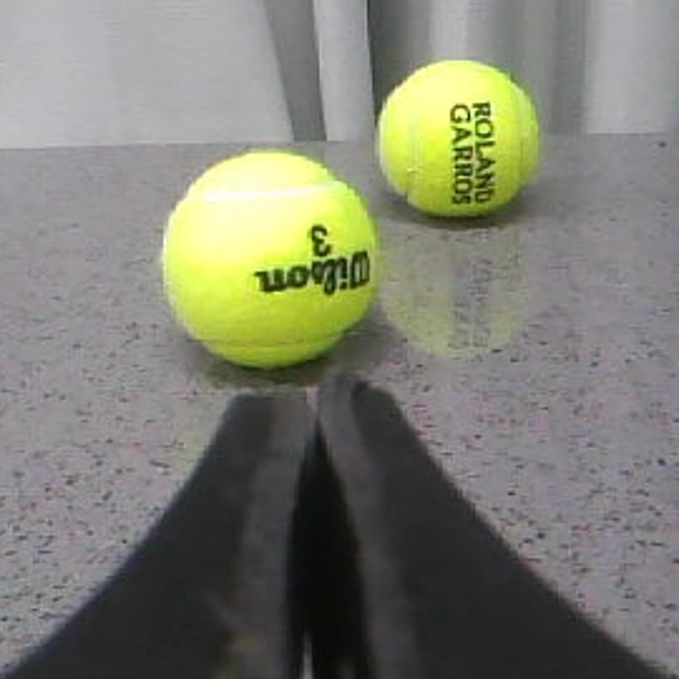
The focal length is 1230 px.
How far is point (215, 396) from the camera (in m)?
0.38
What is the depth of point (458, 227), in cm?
52.4
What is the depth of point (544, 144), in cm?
64.7
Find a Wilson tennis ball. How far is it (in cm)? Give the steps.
Position in the image: (270, 242)
Edges: (162, 259), (375, 259)
Apparent size = 375 − 162 = 213 px
Actual size ≈ 6.6 cm
Distance from the camera = focal length × actual size / apparent size = 1230 × 6.6 / 213 = 38.1 cm
